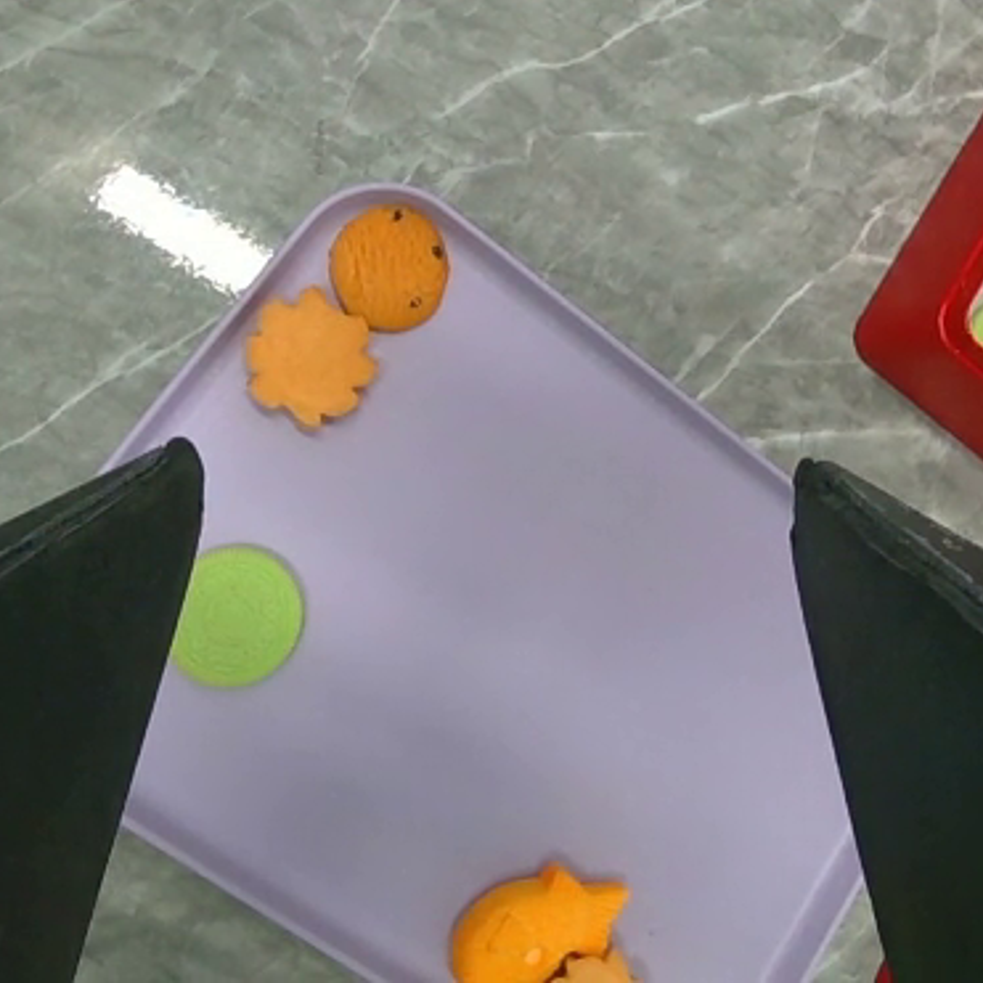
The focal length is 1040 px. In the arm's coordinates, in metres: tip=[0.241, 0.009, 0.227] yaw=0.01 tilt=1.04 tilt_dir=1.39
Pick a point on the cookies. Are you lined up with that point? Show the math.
Cookies: at (311, 356)
Spot straight below the gripper: (328, 480)
Offset right in the picture: about -0.009 m
Offset up in the picture: about 0.041 m
Picture right, in the arm's axes = (cos(yaw), sin(yaw)) = (cos(0.01), sin(0.01)) = (1.000, 0.010)
Picture up, in the arm's axes = (-sin(yaw), cos(yaw)) = (-0.010, 1.000)
Move = offset right * picture right + offset up * picture up = -0.009 * (1.000, 0.010) + 0.041 * (-0.010, 1.000) = (-0.009, 0.041) m
New position = tip + move = (0.241, 0.009) + (-0.009, 0.041) = (0.232, 0.050) m
Length of the move = sqrt((-0.009)^2 + 0.041^2) = 0.042 m
Lined up (within 0.02 m)? 0.042 >= 0.02, so no
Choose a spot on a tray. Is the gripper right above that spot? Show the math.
Tray: at (563, 616)
Spot straight below the gripper: (328, 480)
Offset right in the picture: about 0.085 m
Offset up in the picture: about -0.047 m
Picture right, in the arm's axes = (cos(yaw), sin(yaw)) = (cos(0.01), sin(0.01)) = (1.000, 0.010)
Picture up, in the arm's axes = (-sin(yaw), cos(yaw)) = (-0.010, 1.000)
Move = offset right * picture right + offset up * picture up = 0.085 * (1.000, 0.010) + (-0.047) * (-0.010, 1.000) = (0.085, -0.046) m
New position = tip + move = (0.241, 0.009) + (0.085, -0.046) = (0.326, -0.037) m
Length of the move = sqrt(0.085^2 + (-0.046)^2) = 0.097 m
Lined up (within 0.02 m)? 0.097 >= 0.02, so no
